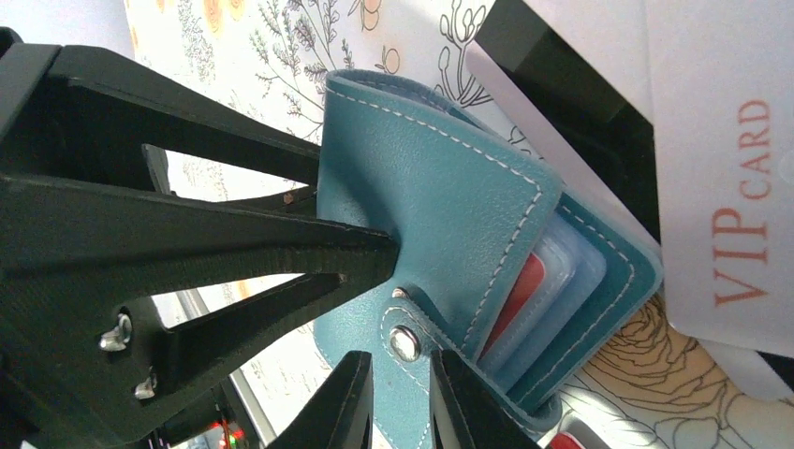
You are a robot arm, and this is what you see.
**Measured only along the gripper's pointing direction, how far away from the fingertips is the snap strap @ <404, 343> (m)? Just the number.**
0.007

